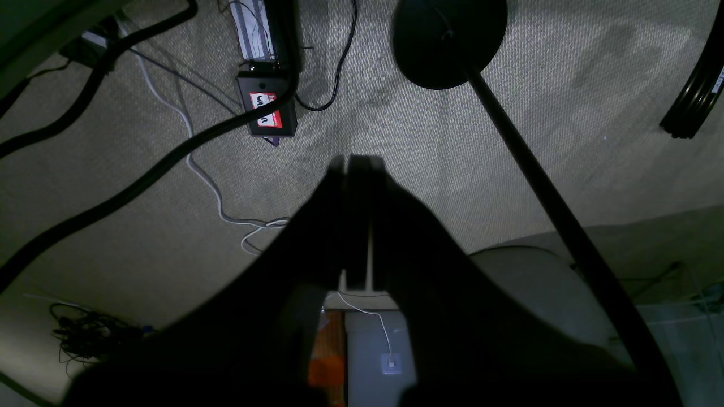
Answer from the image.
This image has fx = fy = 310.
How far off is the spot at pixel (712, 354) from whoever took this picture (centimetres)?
121.2

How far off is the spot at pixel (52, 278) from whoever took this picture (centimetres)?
114.5

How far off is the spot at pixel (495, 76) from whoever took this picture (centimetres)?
66.8

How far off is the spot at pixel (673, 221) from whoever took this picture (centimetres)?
107.8

